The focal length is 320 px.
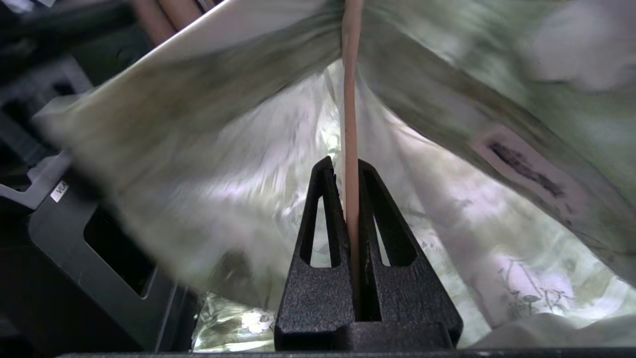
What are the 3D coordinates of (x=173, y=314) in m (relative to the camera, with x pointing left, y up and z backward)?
(0.223, -0.204, -0.482)

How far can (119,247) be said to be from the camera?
0.430m

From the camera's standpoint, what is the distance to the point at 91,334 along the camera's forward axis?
0.369m

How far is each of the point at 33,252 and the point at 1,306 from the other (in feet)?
0.337

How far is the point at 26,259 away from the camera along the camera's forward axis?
0.284m

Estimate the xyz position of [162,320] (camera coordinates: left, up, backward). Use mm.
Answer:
(225, -200, -452)

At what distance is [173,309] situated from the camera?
48.5 cm

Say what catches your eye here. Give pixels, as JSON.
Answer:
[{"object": "hanger", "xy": [352, 124]}]

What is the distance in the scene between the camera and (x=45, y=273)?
29.8 cm

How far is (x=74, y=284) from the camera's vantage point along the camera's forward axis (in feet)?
1.028

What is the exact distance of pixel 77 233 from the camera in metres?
0.323

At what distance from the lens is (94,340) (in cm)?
37.6

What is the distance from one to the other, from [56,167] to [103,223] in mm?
104
